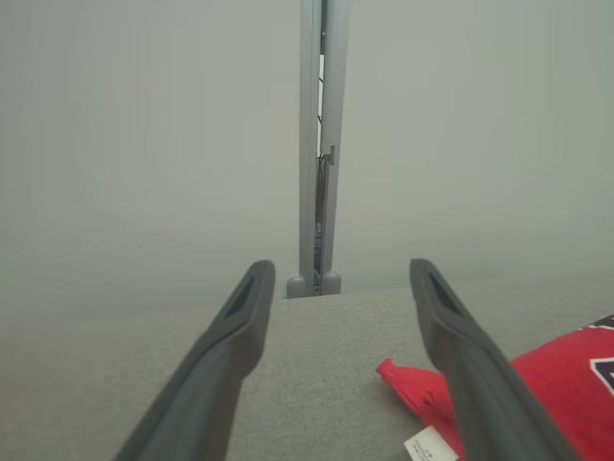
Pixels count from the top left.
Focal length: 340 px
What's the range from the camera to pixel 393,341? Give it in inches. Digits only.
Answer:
12.9
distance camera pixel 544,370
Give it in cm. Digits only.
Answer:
18.4
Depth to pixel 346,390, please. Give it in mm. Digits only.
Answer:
268
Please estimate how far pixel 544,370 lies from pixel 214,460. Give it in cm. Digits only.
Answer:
20.5
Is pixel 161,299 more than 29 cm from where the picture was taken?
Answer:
Yes
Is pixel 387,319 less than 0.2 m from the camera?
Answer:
No
